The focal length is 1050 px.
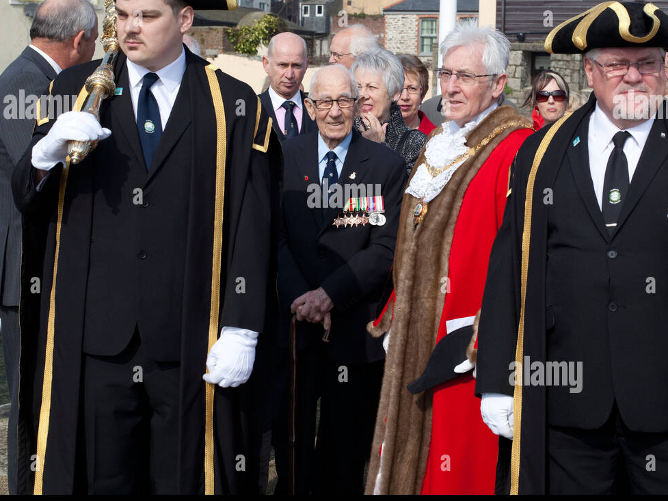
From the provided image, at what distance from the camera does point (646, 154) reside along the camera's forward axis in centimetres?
337

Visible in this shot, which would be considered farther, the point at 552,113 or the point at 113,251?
the point at 552,113

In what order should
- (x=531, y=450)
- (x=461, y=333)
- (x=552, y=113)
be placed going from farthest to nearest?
1. (x=552, y=113)
2. (x=461, y=333)
3. (x=531, y=450)

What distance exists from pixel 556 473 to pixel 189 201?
59.6 inches

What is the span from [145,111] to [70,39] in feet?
4.43

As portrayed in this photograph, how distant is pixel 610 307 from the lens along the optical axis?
3.31 m

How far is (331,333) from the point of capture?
16.2 feet

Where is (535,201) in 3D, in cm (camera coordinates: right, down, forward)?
(67, -16, 347)

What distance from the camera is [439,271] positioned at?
439 cm

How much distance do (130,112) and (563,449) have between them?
1831mm

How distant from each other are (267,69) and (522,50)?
84.9 ft

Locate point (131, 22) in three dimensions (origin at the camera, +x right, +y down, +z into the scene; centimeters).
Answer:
(-69, -77, 355)

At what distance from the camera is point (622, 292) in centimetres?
329

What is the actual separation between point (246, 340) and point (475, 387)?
82 cm

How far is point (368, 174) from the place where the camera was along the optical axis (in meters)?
5.04

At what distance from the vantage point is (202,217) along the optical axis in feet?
11.7

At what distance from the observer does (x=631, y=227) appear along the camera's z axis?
3309 millimetres

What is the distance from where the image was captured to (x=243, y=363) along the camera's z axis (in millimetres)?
3557

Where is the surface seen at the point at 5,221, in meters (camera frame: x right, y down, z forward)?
(-1.39, -0.12, 4.45)

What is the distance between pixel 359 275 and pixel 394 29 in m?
49.3

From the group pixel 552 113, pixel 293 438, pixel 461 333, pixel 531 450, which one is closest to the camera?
pixel 531 450

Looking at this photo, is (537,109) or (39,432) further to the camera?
(537,109)

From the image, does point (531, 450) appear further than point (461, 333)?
No
